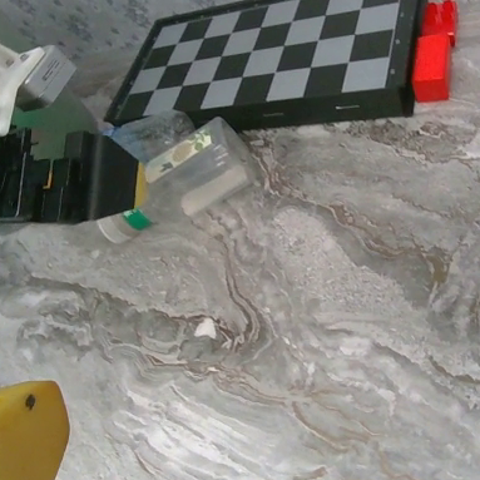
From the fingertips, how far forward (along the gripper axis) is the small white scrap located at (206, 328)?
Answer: ~26.9 cm
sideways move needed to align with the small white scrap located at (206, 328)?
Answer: Left 8.2 cm
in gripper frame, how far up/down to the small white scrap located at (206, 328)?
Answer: Down 19.4 cm
